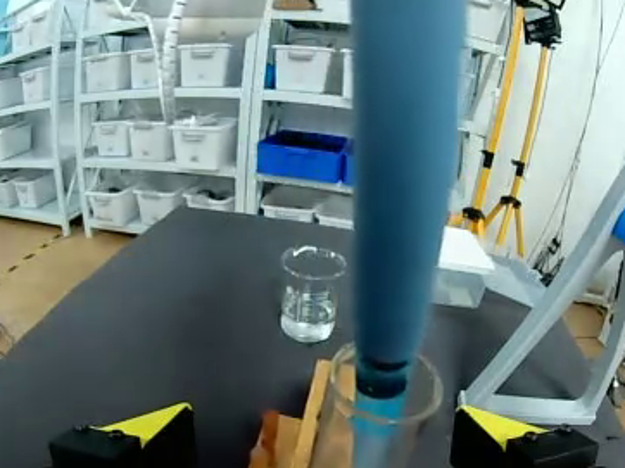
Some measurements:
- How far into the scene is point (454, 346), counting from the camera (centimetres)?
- 38.0 centimetres
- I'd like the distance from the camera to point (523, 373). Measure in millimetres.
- 340 millimetres
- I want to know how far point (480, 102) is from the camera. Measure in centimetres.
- 184.2 centimetres
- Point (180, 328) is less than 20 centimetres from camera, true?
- No
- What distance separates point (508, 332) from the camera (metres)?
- 0.411 metres
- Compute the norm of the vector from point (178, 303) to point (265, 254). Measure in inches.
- 6.6 inches
